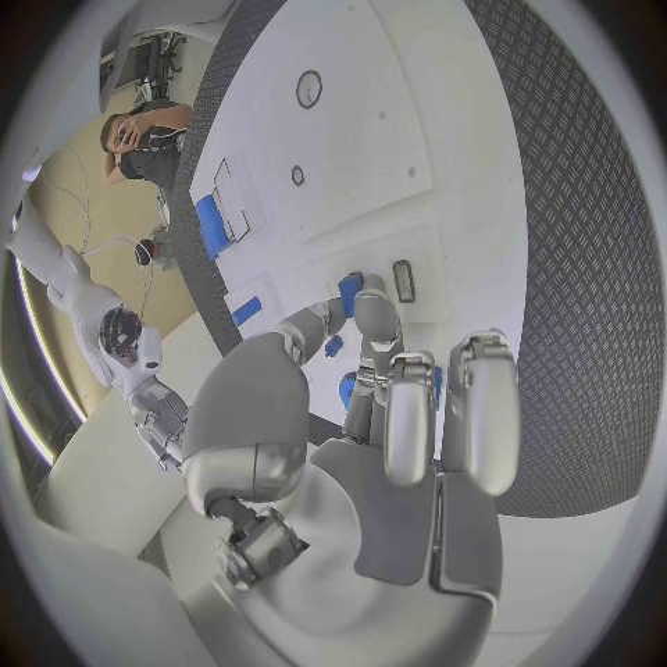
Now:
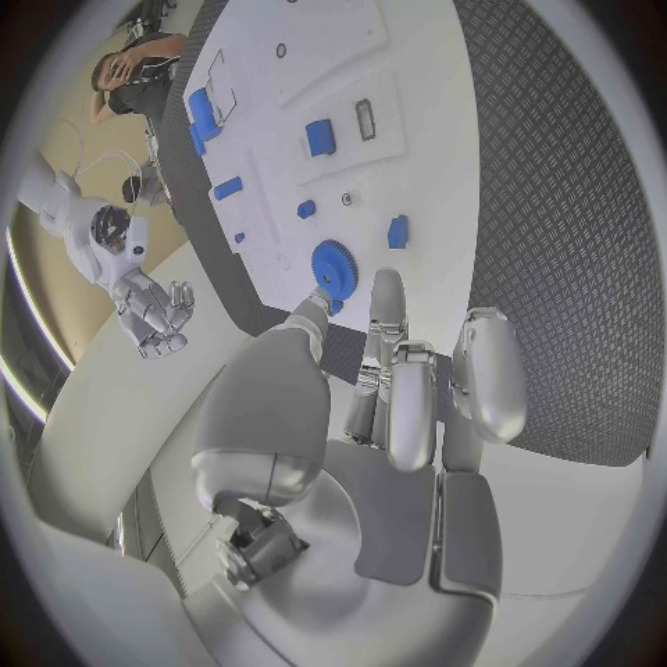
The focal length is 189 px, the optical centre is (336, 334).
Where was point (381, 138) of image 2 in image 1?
[421, 303]
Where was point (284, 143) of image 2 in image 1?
[307, 281]
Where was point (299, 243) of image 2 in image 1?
[325, 370]
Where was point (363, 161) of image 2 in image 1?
[399, 322]
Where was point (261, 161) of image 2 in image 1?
[282, 289]
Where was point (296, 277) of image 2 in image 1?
[322, 393]
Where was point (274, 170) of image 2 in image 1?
[296, 302]
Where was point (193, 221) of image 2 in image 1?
[208, 312]
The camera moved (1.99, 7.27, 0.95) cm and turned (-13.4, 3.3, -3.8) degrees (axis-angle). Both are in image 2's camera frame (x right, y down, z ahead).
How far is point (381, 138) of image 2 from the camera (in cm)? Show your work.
In image 1: (421, 303)
Lens distortion: too large to triangulate
Depth ~ 10.7 cm
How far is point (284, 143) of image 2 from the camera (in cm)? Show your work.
In image 1: (307, 281)
Lens distortion: too large to triangulate
Depth ~ 15.1 cm
